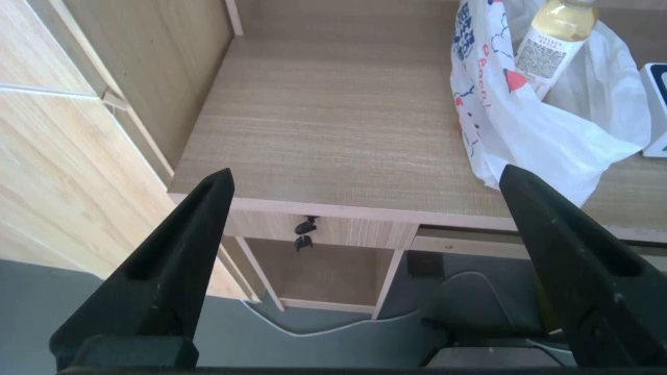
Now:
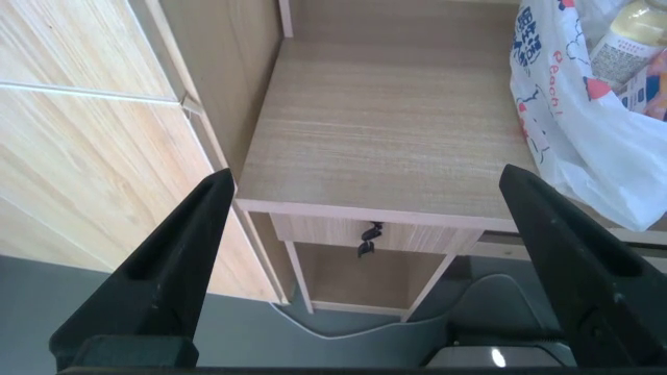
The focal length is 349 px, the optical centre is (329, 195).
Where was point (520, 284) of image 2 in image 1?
[492, 282]
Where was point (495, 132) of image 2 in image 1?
[432, 127]
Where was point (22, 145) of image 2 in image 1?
out of view
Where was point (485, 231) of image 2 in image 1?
[420, 225]
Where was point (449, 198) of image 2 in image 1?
[378, 191]
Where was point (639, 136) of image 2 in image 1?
[547, 128]
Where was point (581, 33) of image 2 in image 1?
[506, 28]
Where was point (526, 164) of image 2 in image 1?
[460, 157]
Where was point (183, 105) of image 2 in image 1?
[104, 100]
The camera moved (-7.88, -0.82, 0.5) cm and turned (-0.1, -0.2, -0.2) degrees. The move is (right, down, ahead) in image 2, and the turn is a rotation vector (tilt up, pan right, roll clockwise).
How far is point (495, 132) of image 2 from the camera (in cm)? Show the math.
Match in image 1: (432, 127)
Lens distortion: small
With the camera's turn undone = (432, 127) rotated by (0.1, 0.2, 0.2) degrees = (434, 127)
Parallax in x = 434 - 495 = -61 px
Pixels from centre = 434 - 329 = 105 px
Depth = (focal length * move right - pixels from centre * move ahead) / parallax = (349 * (-7.88) - 105 * 0.5) / (-61) = (-2750.12 - 52.5) / (-61) = -2802.62 / (-61) = 45.9 cm
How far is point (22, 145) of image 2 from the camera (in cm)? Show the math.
Match in image 1: out of view, so can't triangulate
Depth ≈ 44.8 cm
